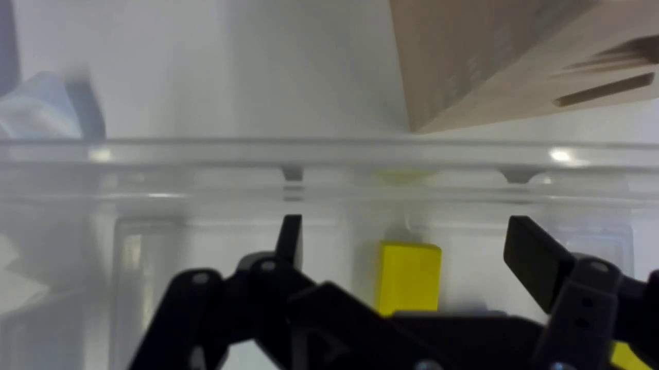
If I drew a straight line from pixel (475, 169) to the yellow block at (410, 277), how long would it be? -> 2.7 inches.
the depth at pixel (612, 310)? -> 3.5 inches.
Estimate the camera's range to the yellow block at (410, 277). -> 7.6 inches.
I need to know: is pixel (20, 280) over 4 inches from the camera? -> Yes.
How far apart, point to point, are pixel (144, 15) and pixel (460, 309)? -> 9.1 inches.
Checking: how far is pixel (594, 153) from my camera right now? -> 8.1 inches.
